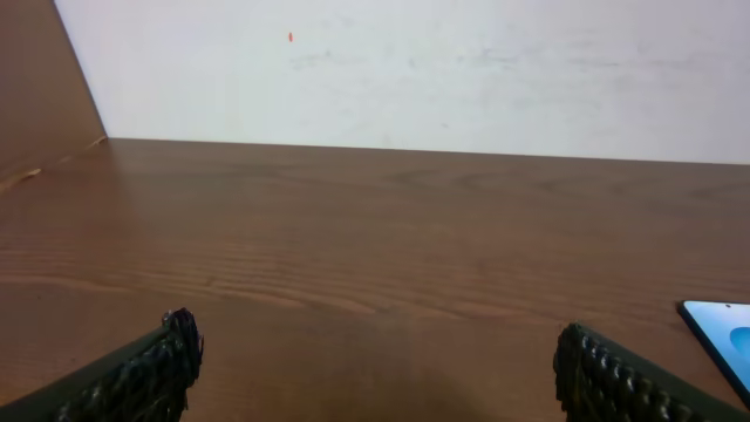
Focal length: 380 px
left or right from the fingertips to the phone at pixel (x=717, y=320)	right
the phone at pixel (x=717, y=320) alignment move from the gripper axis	0.276 meters to the right, then 0.142 meters down
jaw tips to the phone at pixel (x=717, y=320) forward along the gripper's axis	0.165 meters
